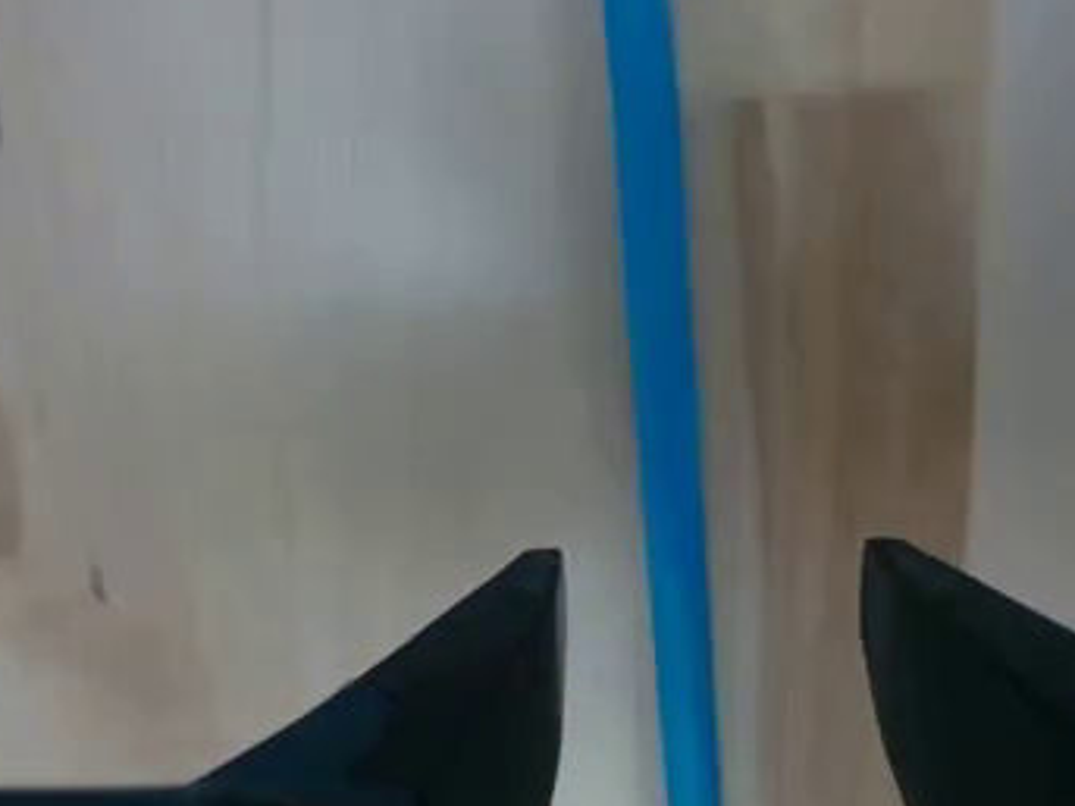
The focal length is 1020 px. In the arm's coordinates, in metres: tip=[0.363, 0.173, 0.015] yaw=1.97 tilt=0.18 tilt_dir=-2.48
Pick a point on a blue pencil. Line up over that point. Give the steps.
Blue pencil: pixel (647, 337)
Going straight down, the gripper lands at: (703, 539)
Offset right in the image ~ -0.007 m
Offset up in the image ~ 0.026 m
Image right, in the arm's axes = (cos(yaw), sin(yaw)) = (cos(1.97), sin(1.97)) = (-0.389, 0.921)
Image up, in the arm's axes = (-sin(yaw), cos(yaw)) = (-0.921, -0.389)
Move = offset right * image right + offset up * image up = -0.007 * (-0.389, 0.921) + 0.026 * (-0.921, -0.389) = (-0.021, -0.017) m
Goal = tip + move = (0.363, 0.173) + (-0.021, -0.017) = (0.342, 0.156) m
Length of the move = sqrt((-0.021)**2 + (-0.017)**2) = 0.027 m
Lined up already (within 0.02 m)? 0.027 >= 0.02, so no
